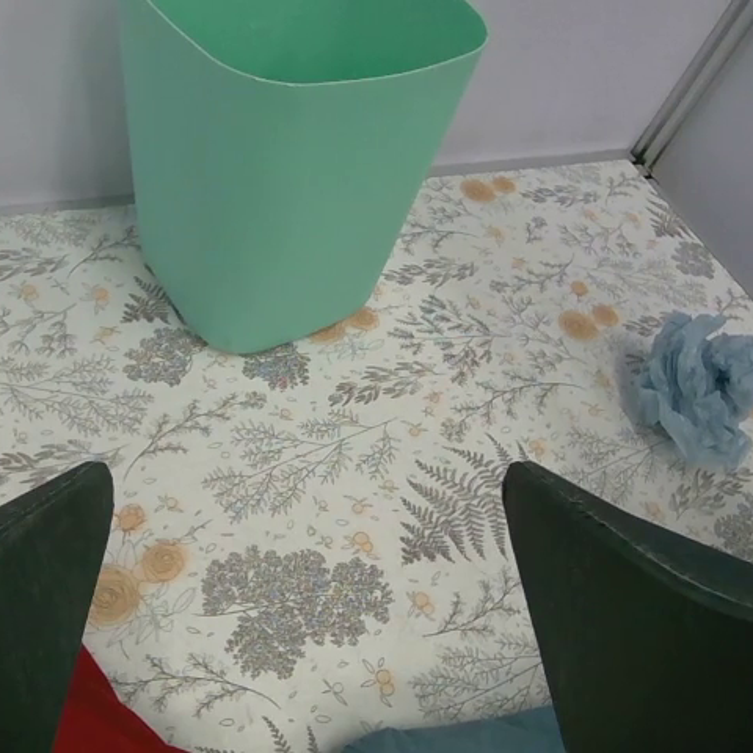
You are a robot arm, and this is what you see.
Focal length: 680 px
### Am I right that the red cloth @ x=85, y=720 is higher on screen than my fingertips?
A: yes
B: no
B

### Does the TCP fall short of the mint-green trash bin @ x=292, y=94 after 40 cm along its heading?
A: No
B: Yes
A

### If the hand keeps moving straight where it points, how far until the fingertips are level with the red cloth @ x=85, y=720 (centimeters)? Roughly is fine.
1 cm

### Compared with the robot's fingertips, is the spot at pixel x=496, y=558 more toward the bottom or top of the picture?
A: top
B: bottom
B

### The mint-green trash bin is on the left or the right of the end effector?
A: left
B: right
A

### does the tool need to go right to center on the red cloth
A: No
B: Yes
A

